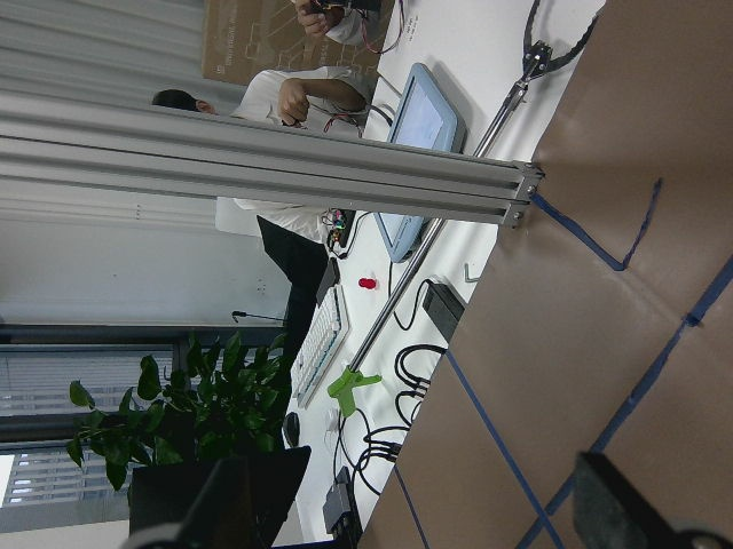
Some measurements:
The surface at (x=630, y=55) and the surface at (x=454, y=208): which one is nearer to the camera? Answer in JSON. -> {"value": "surface at (x=630, y=55)"}
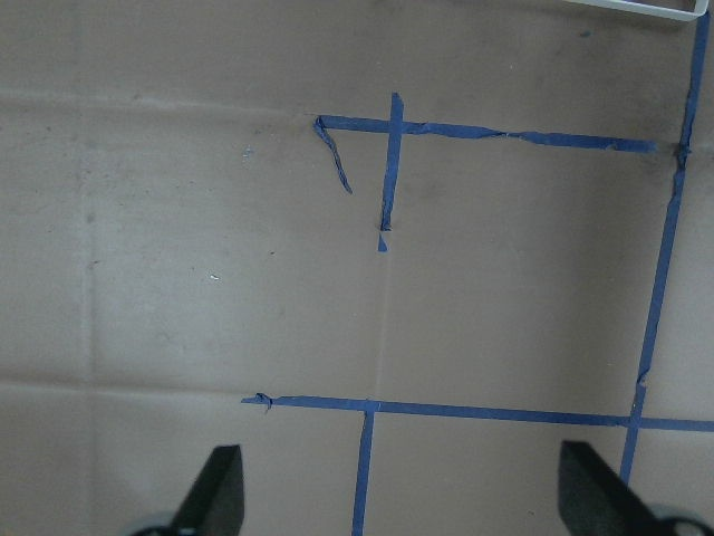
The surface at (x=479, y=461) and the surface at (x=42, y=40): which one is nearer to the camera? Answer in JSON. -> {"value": "surface at (x=42, y=40)"}
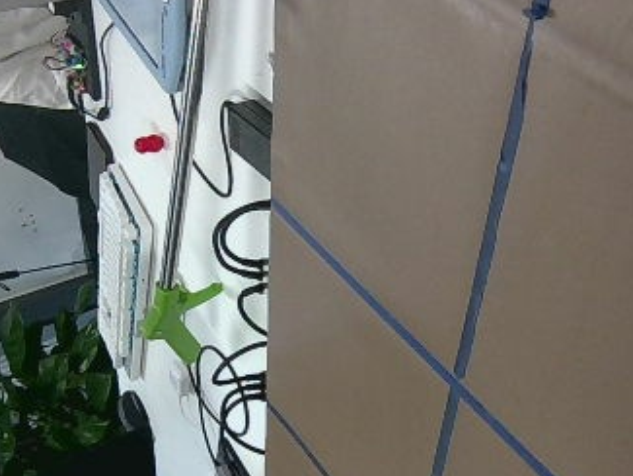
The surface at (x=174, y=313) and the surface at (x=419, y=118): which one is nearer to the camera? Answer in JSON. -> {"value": "surface at (x=419, y=118)"}
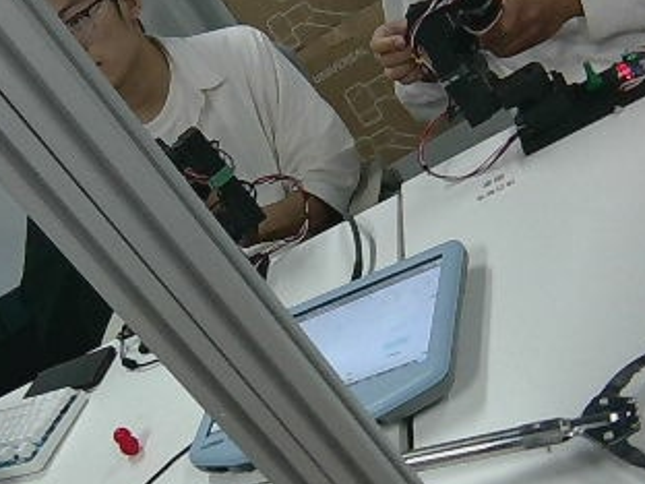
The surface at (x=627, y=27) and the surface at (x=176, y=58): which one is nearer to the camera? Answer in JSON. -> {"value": "surface at (x=627, y=27)"}
